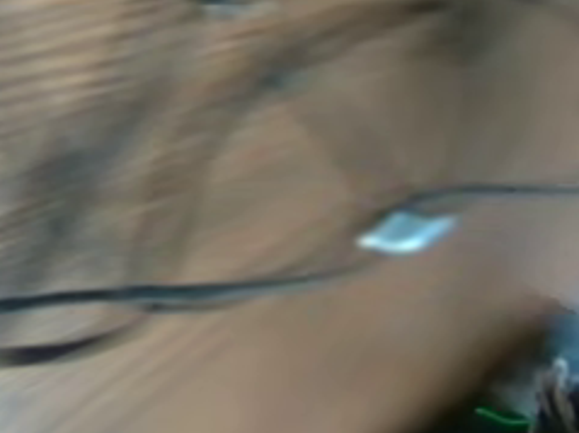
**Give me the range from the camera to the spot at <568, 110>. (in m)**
0.562m

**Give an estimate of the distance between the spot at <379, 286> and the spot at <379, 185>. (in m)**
0.069m

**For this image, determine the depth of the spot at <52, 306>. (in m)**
0.275m

